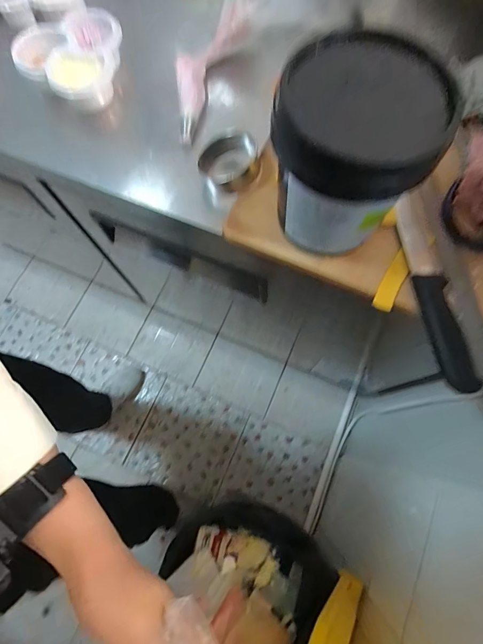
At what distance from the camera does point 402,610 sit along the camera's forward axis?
1.569ft

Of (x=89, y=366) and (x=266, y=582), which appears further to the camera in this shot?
(x=89, y=366)

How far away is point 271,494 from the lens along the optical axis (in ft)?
3.410

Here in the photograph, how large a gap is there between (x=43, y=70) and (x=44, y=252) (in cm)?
98.2

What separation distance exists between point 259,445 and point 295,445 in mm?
108

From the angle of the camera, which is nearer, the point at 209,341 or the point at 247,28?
the point at 247,28

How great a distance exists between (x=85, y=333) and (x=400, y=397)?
3.211 feet

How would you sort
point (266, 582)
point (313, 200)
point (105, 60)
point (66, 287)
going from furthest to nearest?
point (66, 287), point (266, 582), point (105, 60), point (313, 200)

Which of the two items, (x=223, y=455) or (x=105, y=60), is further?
(x=223, y=455)

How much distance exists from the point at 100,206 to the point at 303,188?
0.346 meters

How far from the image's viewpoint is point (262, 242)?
399 mm

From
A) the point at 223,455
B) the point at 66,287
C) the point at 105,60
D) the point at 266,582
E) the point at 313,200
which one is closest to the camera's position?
the point at 313,200

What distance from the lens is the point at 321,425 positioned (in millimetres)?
1077

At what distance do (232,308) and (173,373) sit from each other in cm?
28.5

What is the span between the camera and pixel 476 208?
381mm

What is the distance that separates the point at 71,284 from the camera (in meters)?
1.214

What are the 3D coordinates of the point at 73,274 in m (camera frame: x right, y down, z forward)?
(-0.582, -0.164, 1.213)

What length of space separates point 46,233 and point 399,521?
54.59 inches

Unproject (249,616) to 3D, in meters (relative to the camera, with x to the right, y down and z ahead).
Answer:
(0.014, 0.495, 0.587)

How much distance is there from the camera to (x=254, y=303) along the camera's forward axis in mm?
1125

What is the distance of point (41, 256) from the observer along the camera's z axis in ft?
4.101

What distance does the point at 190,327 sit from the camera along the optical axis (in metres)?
1.158

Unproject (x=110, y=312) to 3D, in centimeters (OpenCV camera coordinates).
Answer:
(-44.1, -3.2, 117.9)
